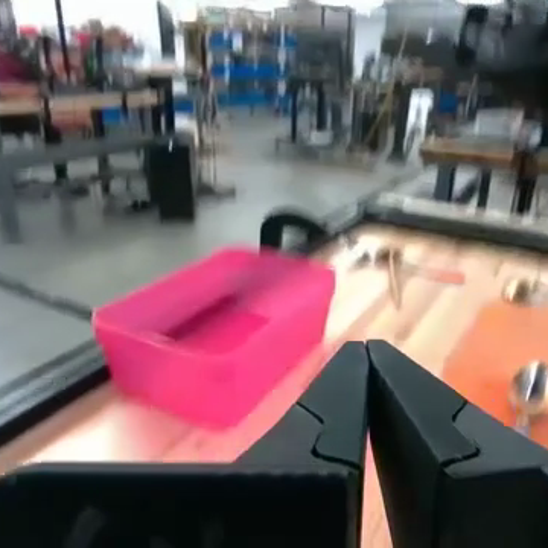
- I need the width of the pink bin near (204, 337). In millimeters, please. Roughly is fine. Digits only.
= 190
